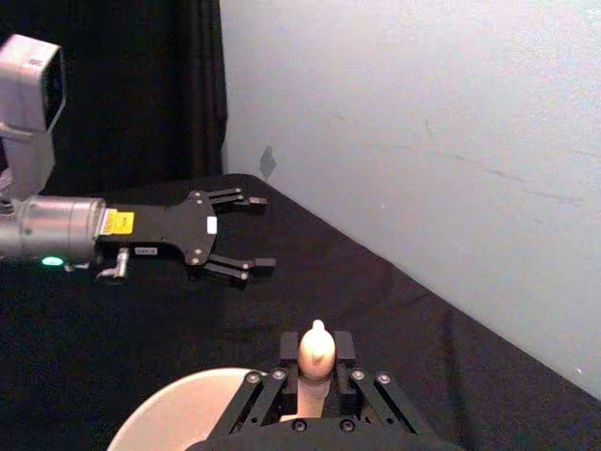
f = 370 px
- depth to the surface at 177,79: 87 cm
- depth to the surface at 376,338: 40 cm
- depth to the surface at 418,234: 50 cm
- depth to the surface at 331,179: 63 cm
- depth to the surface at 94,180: 86 cm
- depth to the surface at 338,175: 61 cm
